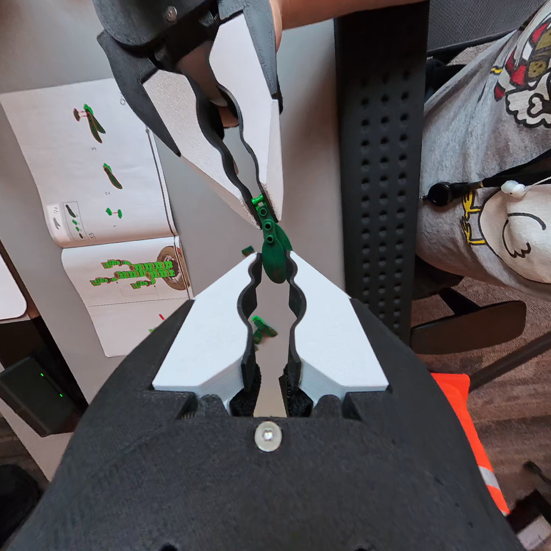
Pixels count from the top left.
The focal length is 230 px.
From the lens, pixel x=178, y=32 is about 12.2 cm away.
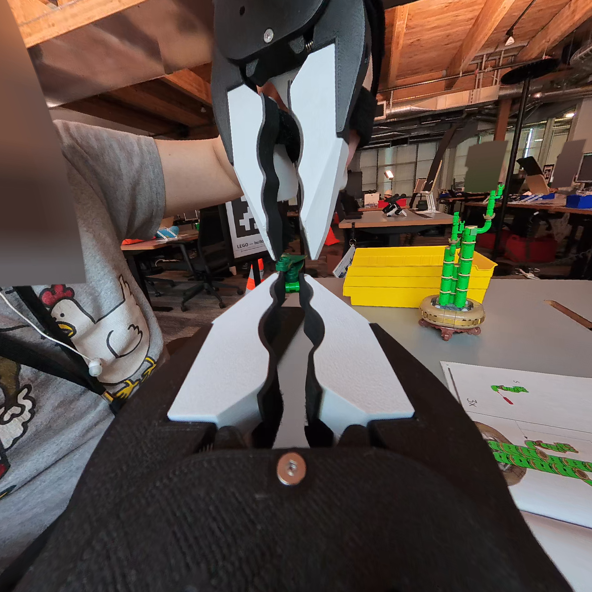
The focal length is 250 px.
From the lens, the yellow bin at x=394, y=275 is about 53.5 cm away.
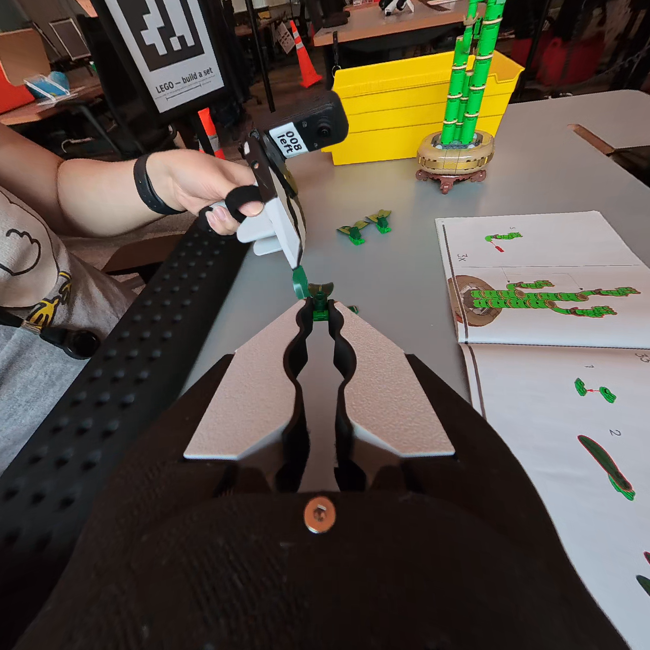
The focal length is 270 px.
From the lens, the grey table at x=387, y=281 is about 29.4 cm away.
